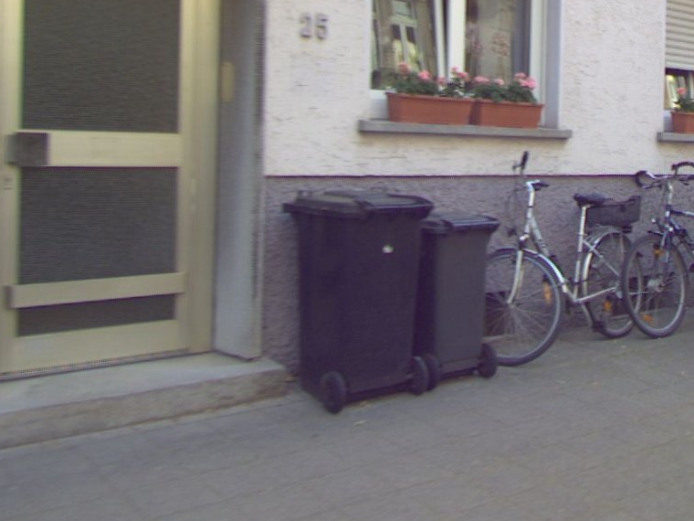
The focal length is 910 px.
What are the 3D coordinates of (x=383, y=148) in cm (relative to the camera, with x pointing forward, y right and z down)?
(541, 22, -65)

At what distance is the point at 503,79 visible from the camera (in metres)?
5.84

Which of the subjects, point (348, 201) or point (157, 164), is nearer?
point (348, 201)

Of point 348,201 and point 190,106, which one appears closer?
point 348,201

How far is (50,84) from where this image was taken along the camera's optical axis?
180 inches

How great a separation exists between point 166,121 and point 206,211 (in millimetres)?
518

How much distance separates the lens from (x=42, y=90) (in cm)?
457

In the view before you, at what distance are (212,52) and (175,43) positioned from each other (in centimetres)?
21

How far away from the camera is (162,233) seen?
16.3ft

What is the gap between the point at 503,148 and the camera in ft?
19.4

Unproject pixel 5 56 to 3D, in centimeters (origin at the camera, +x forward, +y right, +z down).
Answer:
(443, -159, -93)

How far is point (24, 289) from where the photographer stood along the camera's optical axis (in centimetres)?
460

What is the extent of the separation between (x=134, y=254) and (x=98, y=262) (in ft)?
0.58

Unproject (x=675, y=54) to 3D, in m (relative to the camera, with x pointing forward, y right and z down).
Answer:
(7.04, 2.68, -1.61)

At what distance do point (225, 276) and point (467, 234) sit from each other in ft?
4.40

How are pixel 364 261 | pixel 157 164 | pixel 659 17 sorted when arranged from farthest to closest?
pixel 659 17 > pixel 157 164 > pixel 364 261

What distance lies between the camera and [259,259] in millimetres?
4949

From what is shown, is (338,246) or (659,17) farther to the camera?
(659,17)

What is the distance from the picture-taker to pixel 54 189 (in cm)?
468

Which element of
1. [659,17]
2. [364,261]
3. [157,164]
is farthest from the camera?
[659,17]

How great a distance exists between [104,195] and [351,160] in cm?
135

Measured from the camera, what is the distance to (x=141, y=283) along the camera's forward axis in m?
4.89

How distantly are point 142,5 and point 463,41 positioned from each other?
2137mm
